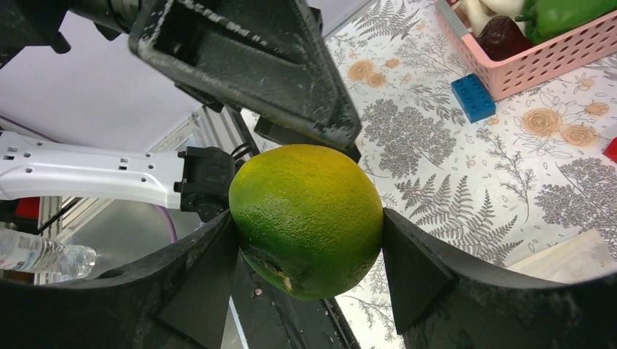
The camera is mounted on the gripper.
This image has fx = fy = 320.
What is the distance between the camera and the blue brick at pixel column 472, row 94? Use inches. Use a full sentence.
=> From the viewpoint of this photo, the blue brick at pixel column 472, row 94 is 16.3 inches away.
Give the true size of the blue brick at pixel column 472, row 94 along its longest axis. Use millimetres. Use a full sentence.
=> At full length, the blue brick at pixel column 472, row 94 measures close to 65 millimetres.
